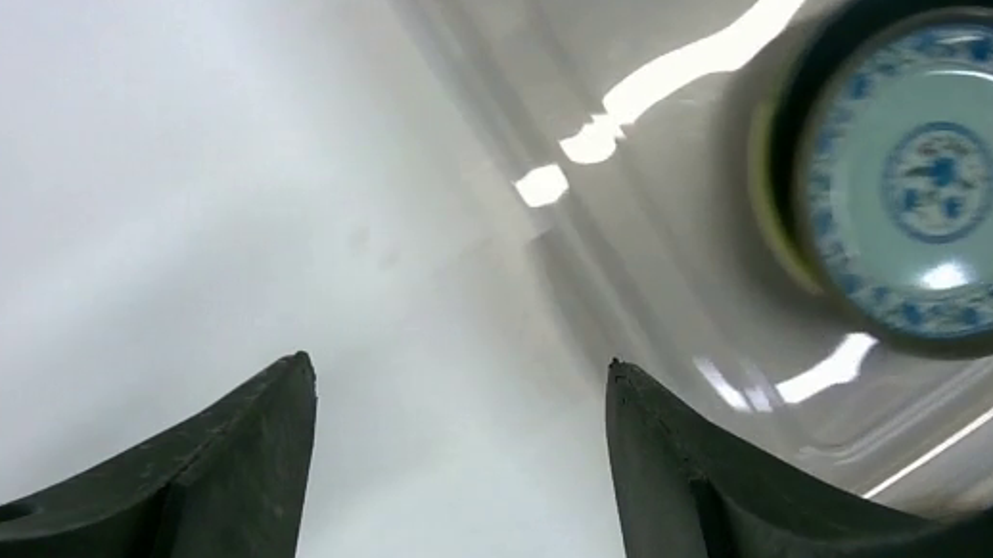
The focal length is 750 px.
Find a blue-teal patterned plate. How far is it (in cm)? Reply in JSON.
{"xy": [946, 186], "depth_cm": 32.4}
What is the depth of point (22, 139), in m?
0.328
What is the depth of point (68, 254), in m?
0.335
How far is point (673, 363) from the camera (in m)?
0.370
